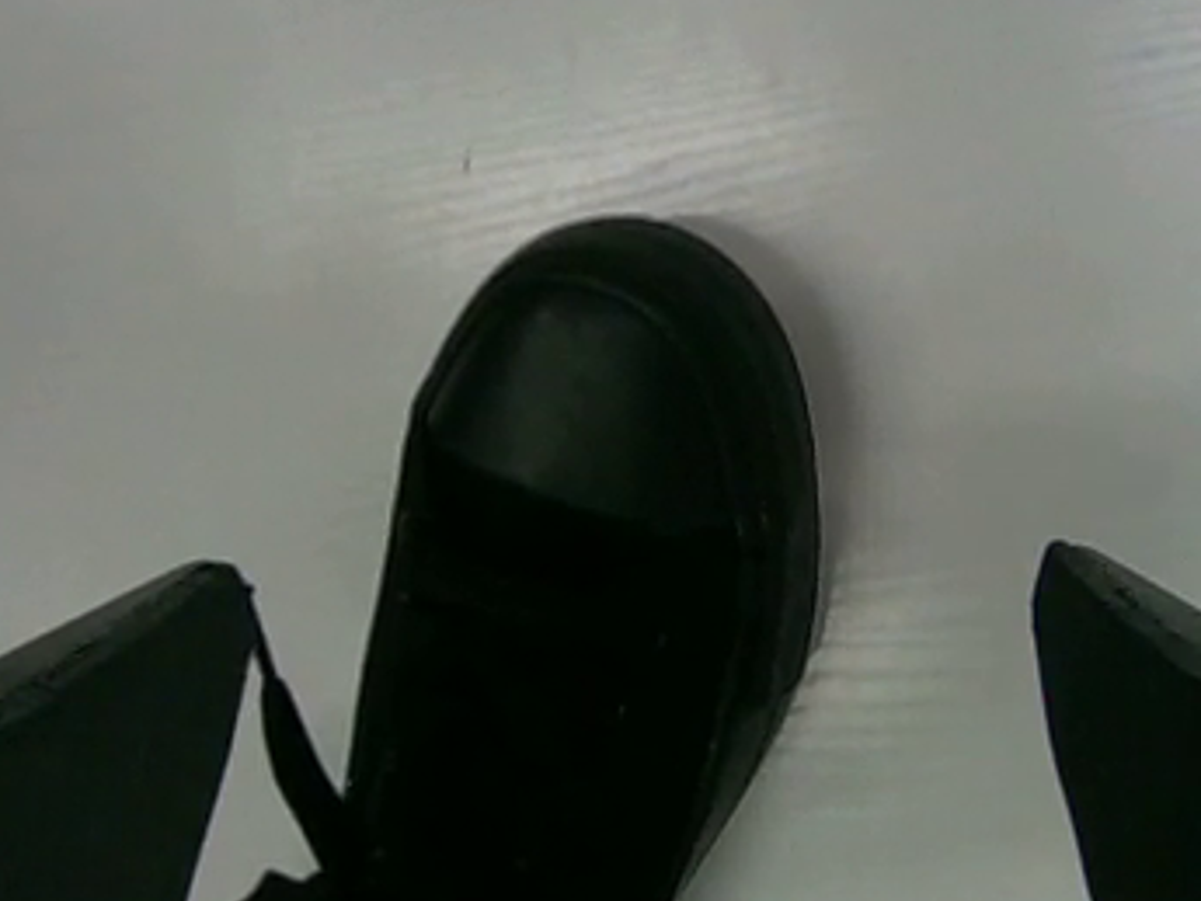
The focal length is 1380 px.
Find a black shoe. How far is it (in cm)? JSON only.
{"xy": [597, 607], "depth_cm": 25.8}
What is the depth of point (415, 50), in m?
0.302
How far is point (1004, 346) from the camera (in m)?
0.277
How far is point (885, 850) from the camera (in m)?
0.300
